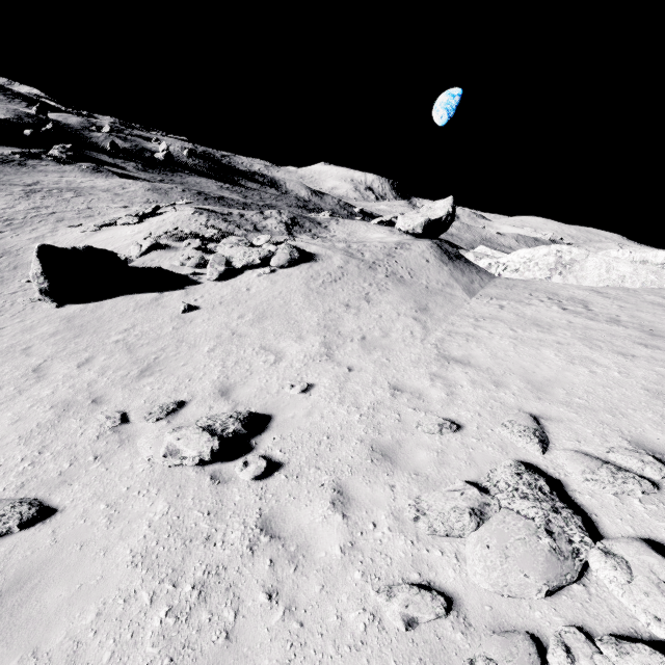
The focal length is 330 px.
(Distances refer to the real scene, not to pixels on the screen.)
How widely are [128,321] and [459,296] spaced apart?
43.6ft

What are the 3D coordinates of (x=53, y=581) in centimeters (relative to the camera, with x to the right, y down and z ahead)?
(-339, 302, 404)

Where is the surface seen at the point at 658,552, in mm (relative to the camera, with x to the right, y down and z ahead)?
(3615, 2438, 3689)

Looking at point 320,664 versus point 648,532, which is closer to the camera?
point 320,664

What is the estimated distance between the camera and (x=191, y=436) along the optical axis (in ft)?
19.5

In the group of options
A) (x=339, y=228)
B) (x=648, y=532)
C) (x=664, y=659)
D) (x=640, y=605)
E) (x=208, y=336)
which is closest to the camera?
(x=664, y=659)

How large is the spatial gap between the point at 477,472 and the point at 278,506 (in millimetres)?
3073

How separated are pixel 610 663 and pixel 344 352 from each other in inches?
282

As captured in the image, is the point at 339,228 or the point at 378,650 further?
the point at 339,228

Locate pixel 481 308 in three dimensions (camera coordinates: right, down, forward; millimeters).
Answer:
(5938, -972, 13242)

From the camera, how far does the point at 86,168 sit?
44844 millimetres

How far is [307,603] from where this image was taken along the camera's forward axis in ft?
12.0

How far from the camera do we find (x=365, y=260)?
1838cm

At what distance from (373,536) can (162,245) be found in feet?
58.5

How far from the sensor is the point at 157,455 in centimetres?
579

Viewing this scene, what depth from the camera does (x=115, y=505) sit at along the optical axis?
5020 millimetres

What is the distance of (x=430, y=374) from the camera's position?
8.18 meters

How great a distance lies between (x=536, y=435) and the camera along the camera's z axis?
18.7 ft

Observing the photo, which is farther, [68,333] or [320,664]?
[68,333]

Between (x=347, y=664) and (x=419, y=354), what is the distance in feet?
23.1

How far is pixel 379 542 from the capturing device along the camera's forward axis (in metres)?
4.23

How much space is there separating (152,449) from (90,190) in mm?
41203

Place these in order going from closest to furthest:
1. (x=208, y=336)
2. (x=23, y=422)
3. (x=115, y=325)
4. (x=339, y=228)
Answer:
(x=23, y=422) → (x=208, y=336) → (x=115, y=325) → (x=339, y=228)
